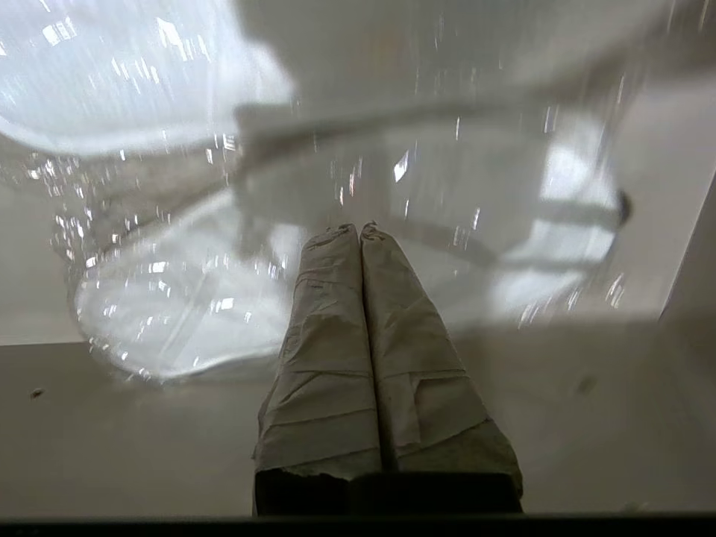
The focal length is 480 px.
The distance from the camera to the surface at 709,236 is 22.2 cm.
In this image, the depth of the surface at 40,450 is roughly 23.6 cm.
Measured from the camera, the surface at 42,432 is 24.2 cm away.
